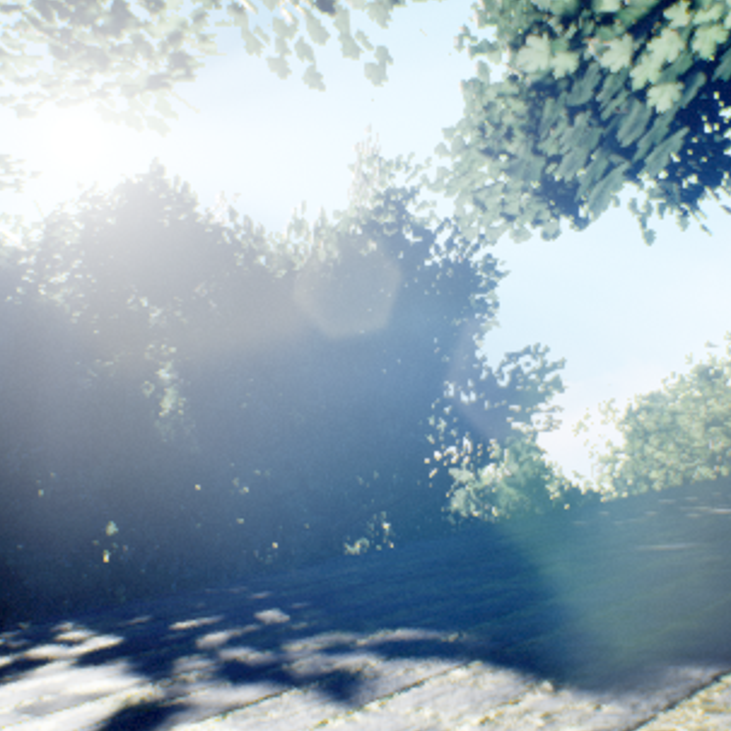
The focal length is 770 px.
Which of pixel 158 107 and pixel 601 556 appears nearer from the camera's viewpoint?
pixel 601 556

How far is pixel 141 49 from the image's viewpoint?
11018 millimetres

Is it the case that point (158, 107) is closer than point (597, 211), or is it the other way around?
point (597, 211)

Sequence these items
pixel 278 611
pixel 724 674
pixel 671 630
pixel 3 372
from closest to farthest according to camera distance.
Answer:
pixel 724 674 < pixel 671 630 < pixel 278 611 < pixel 3 372

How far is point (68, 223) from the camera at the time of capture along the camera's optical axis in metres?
22.4

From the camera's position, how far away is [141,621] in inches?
185

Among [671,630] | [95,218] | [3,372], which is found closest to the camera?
[671,630]

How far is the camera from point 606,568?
367 centimetres

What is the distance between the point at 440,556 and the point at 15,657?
9.96 feet

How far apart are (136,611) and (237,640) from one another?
2.38 m

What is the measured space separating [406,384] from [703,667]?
2009cm

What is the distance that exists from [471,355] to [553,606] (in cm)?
2050

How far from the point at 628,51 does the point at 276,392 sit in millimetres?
19361

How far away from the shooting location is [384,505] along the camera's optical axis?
25640mm

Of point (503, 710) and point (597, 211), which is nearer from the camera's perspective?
point (503, 710)

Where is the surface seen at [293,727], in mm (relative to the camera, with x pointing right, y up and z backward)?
(-155, -812, -1808)

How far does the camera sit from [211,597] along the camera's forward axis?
18.4ft

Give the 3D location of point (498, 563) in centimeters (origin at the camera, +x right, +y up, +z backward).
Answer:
(82, -119, -472)

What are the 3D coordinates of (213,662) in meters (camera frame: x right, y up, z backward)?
(-0.53, -1.05, -2.86)

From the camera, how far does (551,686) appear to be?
1772mm

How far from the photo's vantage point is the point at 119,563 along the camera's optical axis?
2129 cm

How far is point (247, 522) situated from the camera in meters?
23.8

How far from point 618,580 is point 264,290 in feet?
65.5
